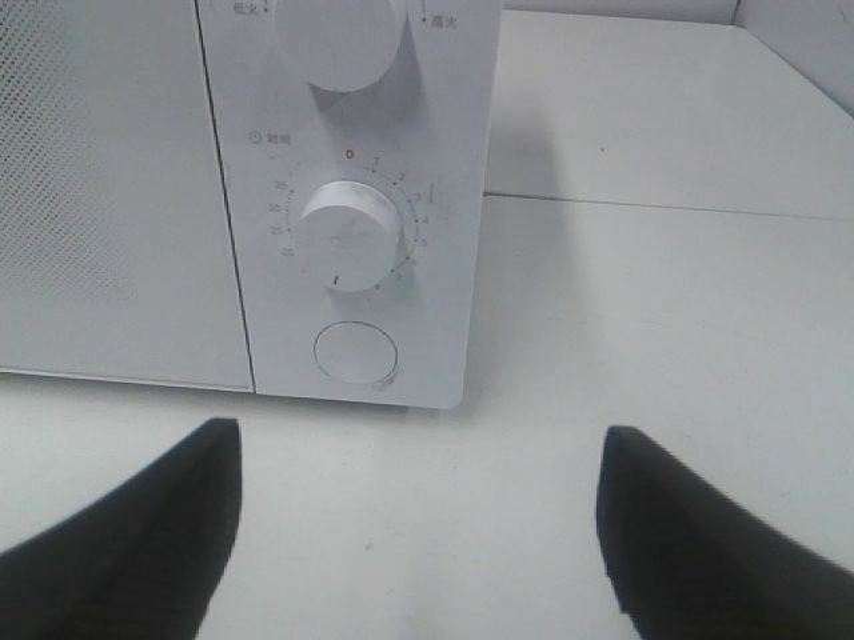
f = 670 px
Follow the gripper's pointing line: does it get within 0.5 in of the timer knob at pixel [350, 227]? No.
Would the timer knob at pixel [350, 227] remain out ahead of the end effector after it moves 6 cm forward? Yes.
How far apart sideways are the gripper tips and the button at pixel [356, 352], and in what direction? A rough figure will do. Roughly 3 cm to the left.
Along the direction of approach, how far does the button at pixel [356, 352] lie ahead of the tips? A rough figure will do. 15 cm forward.
